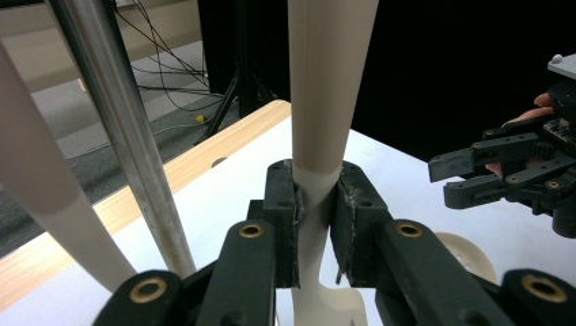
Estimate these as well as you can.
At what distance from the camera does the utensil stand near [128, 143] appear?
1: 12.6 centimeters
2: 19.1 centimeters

1

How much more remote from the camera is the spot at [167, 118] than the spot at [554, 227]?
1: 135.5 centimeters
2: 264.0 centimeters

1

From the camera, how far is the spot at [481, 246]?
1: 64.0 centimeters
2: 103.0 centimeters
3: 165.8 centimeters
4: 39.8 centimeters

4

